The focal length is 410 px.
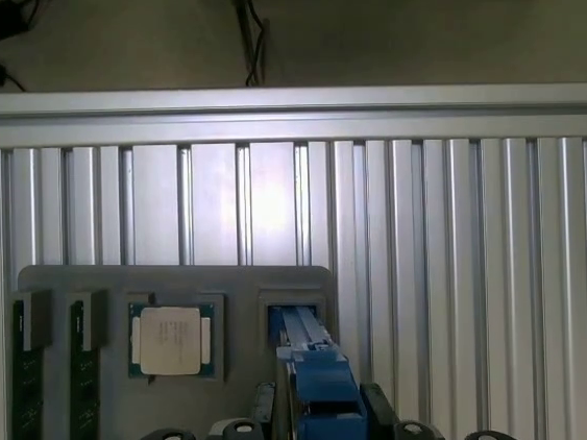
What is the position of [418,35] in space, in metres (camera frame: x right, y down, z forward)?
(0.346, -0.509, 1.157)

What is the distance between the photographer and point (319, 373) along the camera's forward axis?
0.11 metres

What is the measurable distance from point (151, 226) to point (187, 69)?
970 millimetres

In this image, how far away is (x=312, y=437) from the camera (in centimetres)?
10.2

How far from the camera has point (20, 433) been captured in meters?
0.24

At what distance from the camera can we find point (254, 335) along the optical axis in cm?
26.5

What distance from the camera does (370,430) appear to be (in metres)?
0.11

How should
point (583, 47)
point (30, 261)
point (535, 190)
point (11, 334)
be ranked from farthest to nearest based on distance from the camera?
1. point (583, 47)
2. point (535, 190)
3. point (30, 261)
4. point (11, 334)

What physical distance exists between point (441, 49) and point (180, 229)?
1.12m

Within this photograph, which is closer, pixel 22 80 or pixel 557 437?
pixel 557 437

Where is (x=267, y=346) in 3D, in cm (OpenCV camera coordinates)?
(-1.7, 8.3, 26.5)

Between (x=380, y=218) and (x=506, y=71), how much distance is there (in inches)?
43.68

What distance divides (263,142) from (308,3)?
103.0cm

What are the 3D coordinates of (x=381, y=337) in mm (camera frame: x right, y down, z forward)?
(59, 79, 274)

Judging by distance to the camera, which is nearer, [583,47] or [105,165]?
[105,165]

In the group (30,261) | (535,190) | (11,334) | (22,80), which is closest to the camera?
(11,334)

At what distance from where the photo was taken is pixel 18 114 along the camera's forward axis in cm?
27.1

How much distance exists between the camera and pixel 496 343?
277mm

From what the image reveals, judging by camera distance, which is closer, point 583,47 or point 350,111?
point 350,111

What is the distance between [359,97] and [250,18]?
0.99 m

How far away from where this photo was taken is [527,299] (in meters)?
0.28

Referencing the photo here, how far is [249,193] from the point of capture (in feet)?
0.91
